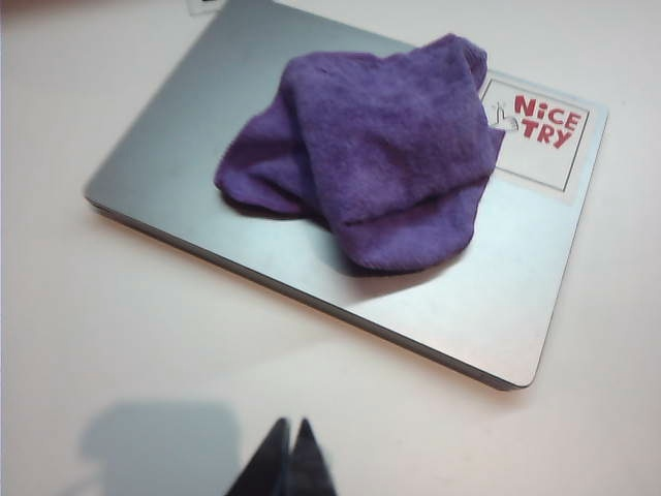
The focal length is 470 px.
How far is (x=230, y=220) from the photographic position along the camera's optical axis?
12.66 inches

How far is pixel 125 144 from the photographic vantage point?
0.350 metres

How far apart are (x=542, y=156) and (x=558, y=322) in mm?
118

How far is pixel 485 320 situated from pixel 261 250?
0.150 m

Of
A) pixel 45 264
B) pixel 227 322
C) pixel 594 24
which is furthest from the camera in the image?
pixel 594 24

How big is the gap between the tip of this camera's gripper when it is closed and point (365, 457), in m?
0.204

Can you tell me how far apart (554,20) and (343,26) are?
19.1 cm

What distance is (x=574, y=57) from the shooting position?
402 mm

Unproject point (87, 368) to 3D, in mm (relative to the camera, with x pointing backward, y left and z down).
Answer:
(-305, 163, 77)

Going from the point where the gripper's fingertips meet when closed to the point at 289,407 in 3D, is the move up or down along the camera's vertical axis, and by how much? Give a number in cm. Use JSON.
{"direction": "down", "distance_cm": 6.0}

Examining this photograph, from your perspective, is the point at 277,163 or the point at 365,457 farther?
the point at 277,163

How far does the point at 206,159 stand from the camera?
0.343 metres

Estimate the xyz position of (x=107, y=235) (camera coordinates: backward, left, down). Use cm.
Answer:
(-34.4, 16.9, -1.0)

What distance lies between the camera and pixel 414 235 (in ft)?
0.967

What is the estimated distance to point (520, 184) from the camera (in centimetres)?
32.8

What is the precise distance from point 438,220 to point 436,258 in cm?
3.0

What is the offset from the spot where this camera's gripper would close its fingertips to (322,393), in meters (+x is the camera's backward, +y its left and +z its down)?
(-0.199, 0.001, 0.052)

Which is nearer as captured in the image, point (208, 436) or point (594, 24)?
point (208, 436)

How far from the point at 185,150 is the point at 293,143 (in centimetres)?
8.7

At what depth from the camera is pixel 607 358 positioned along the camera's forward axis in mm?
298

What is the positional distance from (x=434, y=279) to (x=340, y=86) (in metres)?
0.137

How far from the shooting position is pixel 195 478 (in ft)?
0.906

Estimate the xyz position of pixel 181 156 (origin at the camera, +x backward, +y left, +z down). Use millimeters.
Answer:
(-344, 116, -68)

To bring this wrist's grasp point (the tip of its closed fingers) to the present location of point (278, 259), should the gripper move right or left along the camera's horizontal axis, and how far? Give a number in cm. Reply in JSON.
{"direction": "left", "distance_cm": 3.1}

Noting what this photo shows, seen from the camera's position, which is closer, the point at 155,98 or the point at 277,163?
the point at 277,163

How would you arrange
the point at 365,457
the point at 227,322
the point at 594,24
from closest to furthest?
the point at 365,457 → the point at 227,322 → the point at 594,24

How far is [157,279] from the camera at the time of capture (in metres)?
0.329
